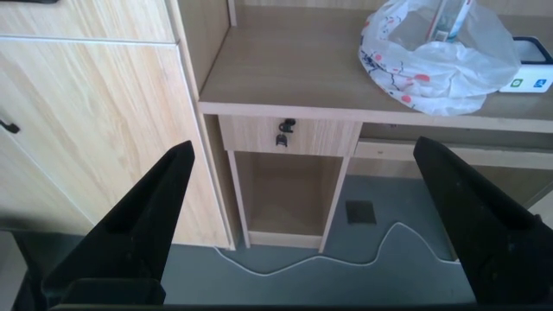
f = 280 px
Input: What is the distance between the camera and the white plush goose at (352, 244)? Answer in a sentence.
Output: I can't find the white plush goose in this picture.
Input: farther from camera: the surface at (387, 283) or the surface at (113, 195)? Answer in a sentence.
Output: The surface at (387, 283) is further.
Input: When you look at this photo, can you tell me which of the two, the surface at (189, 274) or the surface at (510, 285), is positioned farther away from the camera that took it? Answer in a sentence.
Output: The surface at (189, 274) is further.
Input: If I'm looking through this camera, how far away is the bag at (441, 56)? Tell me briefly.
Output: Looks like 50.4cm.
